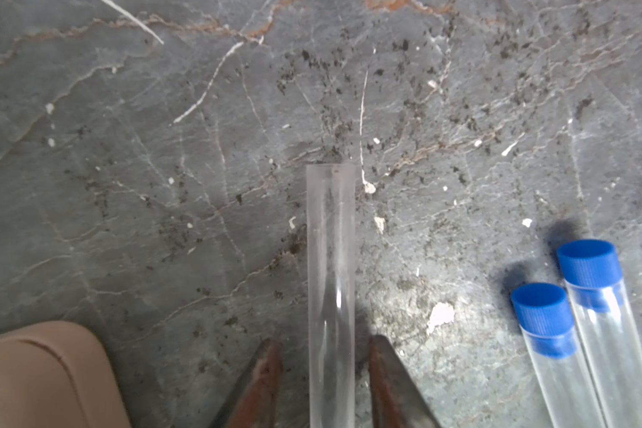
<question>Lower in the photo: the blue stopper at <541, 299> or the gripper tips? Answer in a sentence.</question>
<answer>In the photo, the gripper tips appear lower than the blue stopper at <541, 299>.</answer>
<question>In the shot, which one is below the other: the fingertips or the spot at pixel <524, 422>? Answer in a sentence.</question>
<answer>In the shot, the spot at pixel <524, 422> is below the fingertips.</answer>
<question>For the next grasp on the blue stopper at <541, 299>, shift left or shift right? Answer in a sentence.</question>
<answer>With the gripper as reference, the blue stopper at <541, 299> sits to the right.</answer>
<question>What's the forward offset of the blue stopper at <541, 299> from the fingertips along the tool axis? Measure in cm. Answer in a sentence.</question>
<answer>The forward offset of the blue stopper at <541, 299> from the gripper's fingertips along the gripper's axis is 0.9 cm.</answer>
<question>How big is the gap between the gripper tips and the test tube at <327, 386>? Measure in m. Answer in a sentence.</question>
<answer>The gap between the jaw tips and the test tube at <327, 386> is about 0.011 m.</answer>
